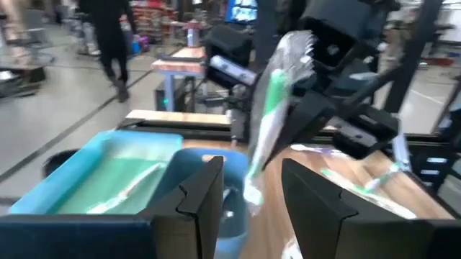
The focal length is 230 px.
hand move to the toothbrush @ column 103, row 207	Left: 22.9 centimeters, down: 20.0 centimeters, forward: 22.7 centimeters.
approach-axis distance from the fingertips to the dark blue bin @ column 189, row 159	31.5 centimeters.
the dark blue bin @ column 189, row 159 side relative to gripper (left/right)	Left.
